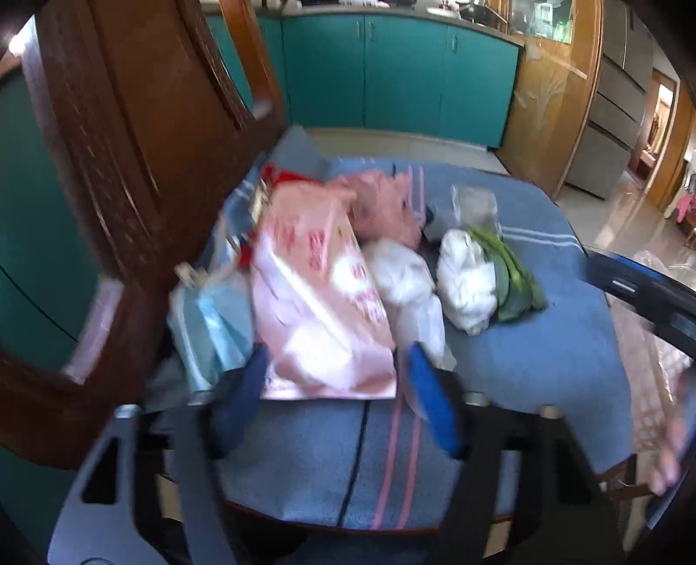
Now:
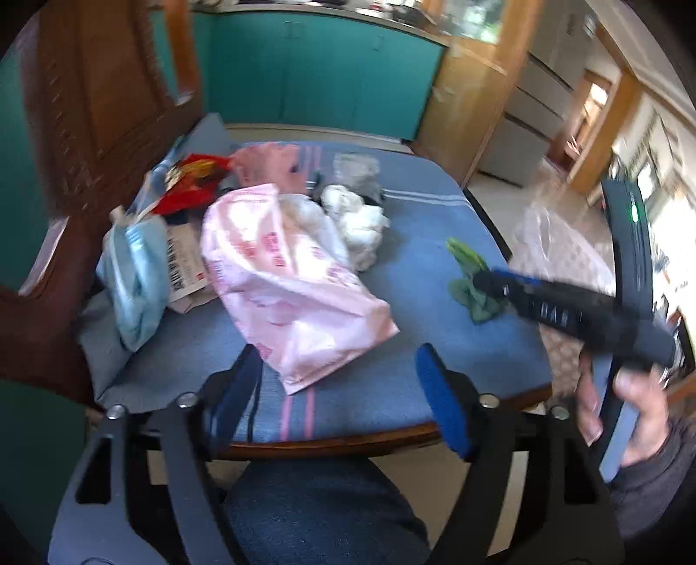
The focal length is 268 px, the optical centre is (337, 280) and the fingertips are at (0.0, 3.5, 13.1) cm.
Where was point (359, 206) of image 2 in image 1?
[481, 261]
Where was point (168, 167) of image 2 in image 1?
[250, 192]
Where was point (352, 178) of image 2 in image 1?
[473, 219]
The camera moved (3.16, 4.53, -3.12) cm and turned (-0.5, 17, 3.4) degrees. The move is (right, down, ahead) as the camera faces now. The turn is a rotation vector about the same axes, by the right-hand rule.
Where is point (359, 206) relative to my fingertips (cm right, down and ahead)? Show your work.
Match in image 1: (481, 261)
Lens distortion: significant, but it mostly cancels in the depth
With the camera's turn undone = (481, 261) rotated by (0.5, -17, -3.4) degrees = (389, 255)
Shift in y = 255 - 206 = 49 px
Pixels from centre = 255 - 280 = -25 px
Depth = (focal length × move down - pixels from centre × move ahead) / shift = (268 × 4.53 - (-25) × (-3.12)) / 49 = (1214.04 - 78) / 49 = 1136.04 / 49 = 23.2 cm
Right of the camera ≈ 2.0 cm
Down from the camera ≈ -6.5 cm
From the fingertips = (right, down, depth) - fingertips = (2.0, -6.5, 23.2) - (0.0, 3.5, 13.1) = (2.0, -10.0, 10.1) cm
Between the fingers? no
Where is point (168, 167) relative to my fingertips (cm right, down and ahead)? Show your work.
Match in image 1: (250, 192)
Lens distortion: too large to triangulate
Depth by eye ≈ 21.8 cm
Right of the camera ≈ -17.5 cm
Down from the camera ≈ -11.7 cm
From the fingertips = (right, down, depth) - fingertips = (-17.5, -11.7, 21.8) - (0.0, 3.5, 13.1) = (-17.5, -15.2, 8.7) cm
Between the fingers? no
